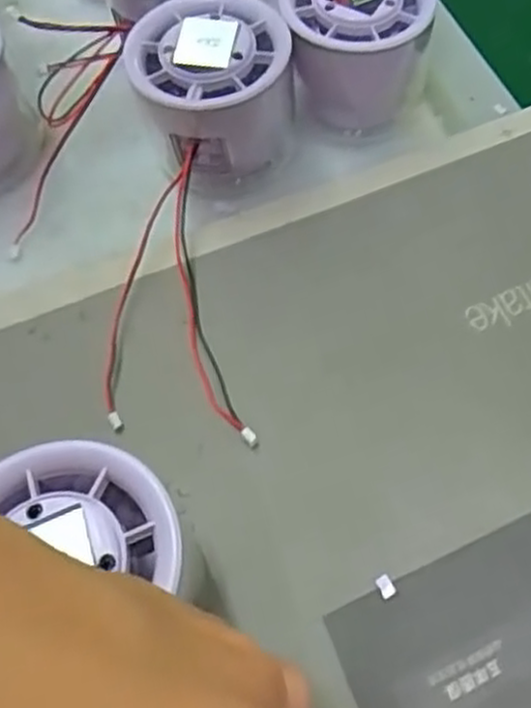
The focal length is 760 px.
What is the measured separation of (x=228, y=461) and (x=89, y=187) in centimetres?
12.7

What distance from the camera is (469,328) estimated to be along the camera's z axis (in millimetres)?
255

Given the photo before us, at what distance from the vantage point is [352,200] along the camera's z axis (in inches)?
11.10

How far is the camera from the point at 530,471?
234 millimetres

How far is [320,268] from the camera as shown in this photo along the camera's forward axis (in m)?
0.270

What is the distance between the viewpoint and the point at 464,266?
0.863 ft

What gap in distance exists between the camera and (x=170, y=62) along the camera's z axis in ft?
0.848

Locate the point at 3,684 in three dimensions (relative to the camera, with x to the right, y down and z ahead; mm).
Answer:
(-34, 43, 113)

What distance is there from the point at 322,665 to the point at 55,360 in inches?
5.17

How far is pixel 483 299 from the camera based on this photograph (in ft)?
0.849

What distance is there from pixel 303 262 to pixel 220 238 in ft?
0.107

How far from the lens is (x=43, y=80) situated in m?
0.294

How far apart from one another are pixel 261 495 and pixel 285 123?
0.148 m

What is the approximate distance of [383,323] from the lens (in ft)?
0.857

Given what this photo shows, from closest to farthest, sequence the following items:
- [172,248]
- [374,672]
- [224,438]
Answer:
[374,672] < [224,438] < [172,248]

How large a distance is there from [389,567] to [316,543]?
0.022 metres

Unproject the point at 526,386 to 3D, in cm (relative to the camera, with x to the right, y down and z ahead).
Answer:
(8.5, 1.1, 24.7)

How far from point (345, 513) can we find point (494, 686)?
0.061m

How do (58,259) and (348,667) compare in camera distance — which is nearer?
(348,667)

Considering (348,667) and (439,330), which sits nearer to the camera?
(348,667)

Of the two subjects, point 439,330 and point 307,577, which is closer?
point 307,577

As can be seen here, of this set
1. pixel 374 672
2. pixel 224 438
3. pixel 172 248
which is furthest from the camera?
pixel 172 248

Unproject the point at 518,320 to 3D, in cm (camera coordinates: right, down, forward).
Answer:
(8.7, -1.1, 25.5)
